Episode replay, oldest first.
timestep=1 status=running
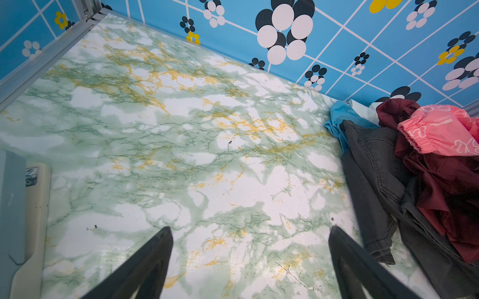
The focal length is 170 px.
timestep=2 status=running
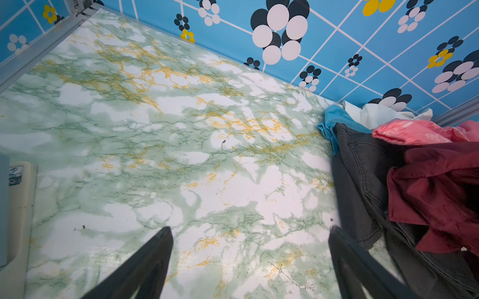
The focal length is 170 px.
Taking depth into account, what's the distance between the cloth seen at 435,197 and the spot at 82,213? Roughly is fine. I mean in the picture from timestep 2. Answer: 552 mm.
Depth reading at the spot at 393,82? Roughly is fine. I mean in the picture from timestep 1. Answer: 553 mm.
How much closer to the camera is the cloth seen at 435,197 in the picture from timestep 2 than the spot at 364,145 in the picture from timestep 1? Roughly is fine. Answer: 83 mm.
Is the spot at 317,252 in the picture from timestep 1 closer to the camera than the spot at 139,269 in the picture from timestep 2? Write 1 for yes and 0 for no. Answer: 0
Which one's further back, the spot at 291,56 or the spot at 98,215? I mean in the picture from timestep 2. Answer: The spot at 291,56.
